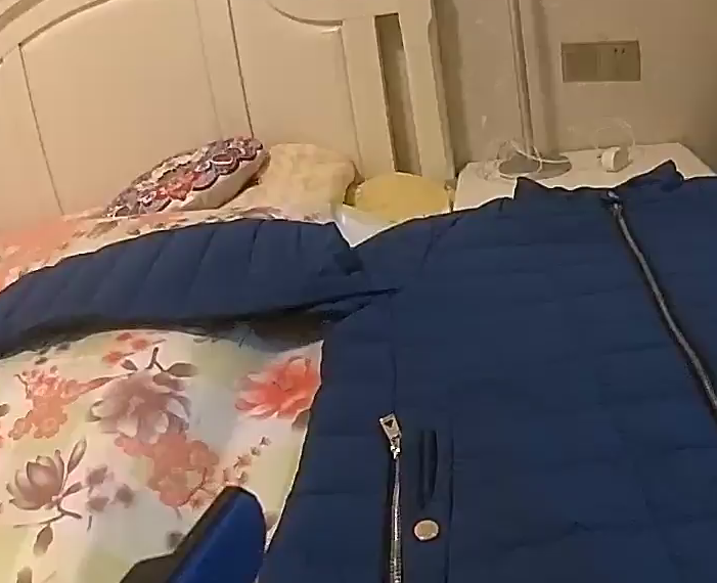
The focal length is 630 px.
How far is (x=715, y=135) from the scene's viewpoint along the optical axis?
1.34 meters

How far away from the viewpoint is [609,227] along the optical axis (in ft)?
2.03

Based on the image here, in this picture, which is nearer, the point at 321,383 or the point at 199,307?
the point at 321,383

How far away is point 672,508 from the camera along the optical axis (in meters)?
0.30

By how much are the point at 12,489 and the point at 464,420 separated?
36.1cm

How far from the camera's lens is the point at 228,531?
10.5cm

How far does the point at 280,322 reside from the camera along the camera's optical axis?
0.58 metres

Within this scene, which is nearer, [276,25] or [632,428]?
[632,428]

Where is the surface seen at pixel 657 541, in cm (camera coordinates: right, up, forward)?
(14.9, -13.1, 28.3)

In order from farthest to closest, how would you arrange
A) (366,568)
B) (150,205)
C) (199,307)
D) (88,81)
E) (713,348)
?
1. (88,81)
2. (150,205)
3. (199,307)
4. (713,348)
5. (366,568)

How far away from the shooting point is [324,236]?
25.09 inches

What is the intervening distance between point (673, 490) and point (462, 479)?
12.5cm

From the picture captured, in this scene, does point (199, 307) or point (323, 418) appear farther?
point (199, 307)

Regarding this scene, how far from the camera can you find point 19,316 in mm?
602

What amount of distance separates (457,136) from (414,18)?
30.7cm

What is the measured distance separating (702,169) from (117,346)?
1164 mm

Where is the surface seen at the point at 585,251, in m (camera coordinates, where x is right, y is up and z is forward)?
(0.216, 0.040, 0.581)

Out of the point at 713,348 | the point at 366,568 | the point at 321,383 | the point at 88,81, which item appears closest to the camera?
the point at 366,568

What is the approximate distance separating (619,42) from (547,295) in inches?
41.13

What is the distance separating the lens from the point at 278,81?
1.42m

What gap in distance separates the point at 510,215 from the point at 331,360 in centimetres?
30.0

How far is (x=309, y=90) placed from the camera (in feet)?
4.67

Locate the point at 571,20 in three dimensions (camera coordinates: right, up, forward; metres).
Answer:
(0.449, 0.620, 1.285)
